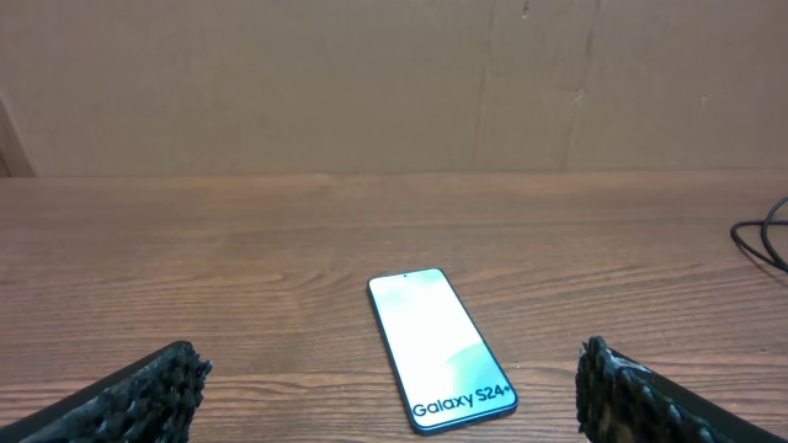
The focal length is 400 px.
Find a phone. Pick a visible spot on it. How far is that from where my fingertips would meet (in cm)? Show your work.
Where the fingertips would meet: pixel (391, 363), depth ≈ 9.5 cm
Phone: pixel (458, 393), depth ≈ 27.1 cm
Forward = object depth − fingertip depth = 27.1 − 9.5 = 17.6 cm
Right of the fingertips ≈ 4.4 cm
Down from the fingertips ≈ 8.2 cm
Straight-line distance = √(forward² + right² + down²) = √(17.6² + 4.4² + 8.2²) = 19.9 cm
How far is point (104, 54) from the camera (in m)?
0.52
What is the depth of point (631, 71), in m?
0.57
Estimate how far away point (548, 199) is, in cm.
54.5
